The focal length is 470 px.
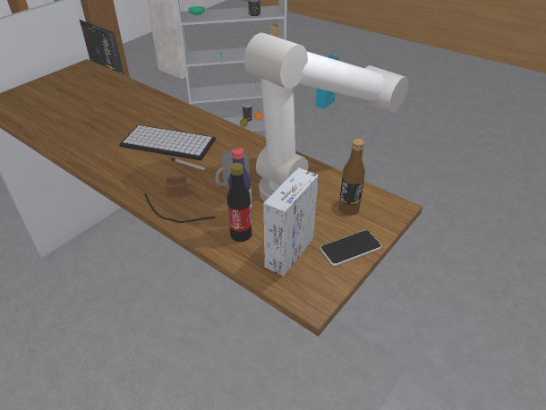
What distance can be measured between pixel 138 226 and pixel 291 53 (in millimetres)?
1781

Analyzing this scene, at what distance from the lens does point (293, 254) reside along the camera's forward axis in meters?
1.183

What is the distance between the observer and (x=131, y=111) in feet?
5.883

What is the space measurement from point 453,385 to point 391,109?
47.63 inches

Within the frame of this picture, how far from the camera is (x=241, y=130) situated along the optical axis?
1691 mm

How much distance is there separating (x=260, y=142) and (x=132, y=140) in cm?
44.1

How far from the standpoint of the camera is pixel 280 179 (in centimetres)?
131.1

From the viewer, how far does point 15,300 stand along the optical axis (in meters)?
2.213

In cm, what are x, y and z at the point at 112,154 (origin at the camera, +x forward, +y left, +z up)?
(157.9, 54.2, 17.1)

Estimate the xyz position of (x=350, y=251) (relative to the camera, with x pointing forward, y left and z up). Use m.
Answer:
(1.231, -0.202, -0.123)

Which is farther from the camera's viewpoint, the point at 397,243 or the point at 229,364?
the point at 397,243

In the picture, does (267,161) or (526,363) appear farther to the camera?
(526,363)

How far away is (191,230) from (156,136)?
0.489 meters

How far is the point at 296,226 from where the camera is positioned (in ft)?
3.719

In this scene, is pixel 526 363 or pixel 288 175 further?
pixel 526 363

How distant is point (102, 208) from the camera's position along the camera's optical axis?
2600 millimetres

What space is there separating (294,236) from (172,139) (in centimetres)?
69.1

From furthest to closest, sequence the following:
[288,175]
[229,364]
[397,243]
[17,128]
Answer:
[397,243] > [229,364] > [17,128] > [288,175]

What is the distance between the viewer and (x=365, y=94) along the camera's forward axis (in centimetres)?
128.3

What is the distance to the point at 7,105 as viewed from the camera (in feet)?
6.010

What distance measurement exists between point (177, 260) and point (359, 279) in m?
1.419

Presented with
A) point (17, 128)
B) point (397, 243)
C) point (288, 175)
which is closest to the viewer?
point (288, 175)

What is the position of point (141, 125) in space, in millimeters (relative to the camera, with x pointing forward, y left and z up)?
(1689, 473, 286)
